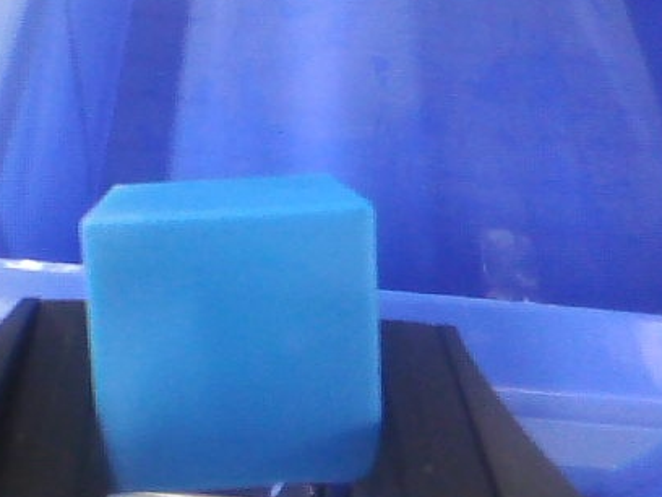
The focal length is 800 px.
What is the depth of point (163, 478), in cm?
9.9
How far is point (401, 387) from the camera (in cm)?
10.2
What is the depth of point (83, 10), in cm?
31.2
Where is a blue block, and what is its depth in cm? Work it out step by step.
Position in the image: (234, 324)
Opposite edges: (90, 342), (379, 326)
Span in pixels = sqrt((379 - 90)^2 + (342 - 326)^2) = 289 px
Real span: about 3.4 cm
Depth = focal length * real span / span in pixels = 800 * 3.4 / 289 = 9.4 cm
